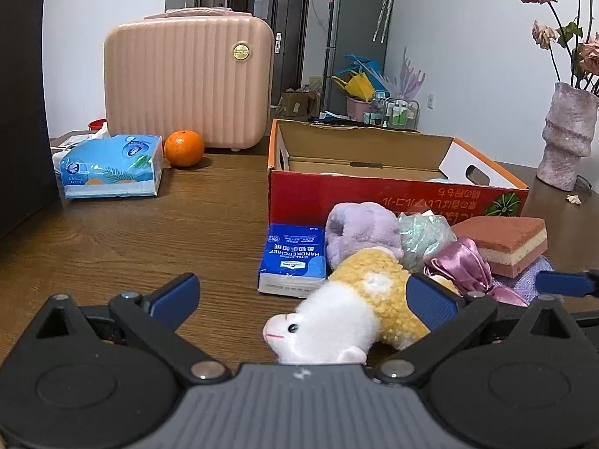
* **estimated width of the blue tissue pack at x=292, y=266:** 51 millimeters
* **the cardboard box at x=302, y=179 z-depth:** 313 millimeters
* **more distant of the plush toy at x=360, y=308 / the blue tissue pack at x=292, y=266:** The blue tissue pack
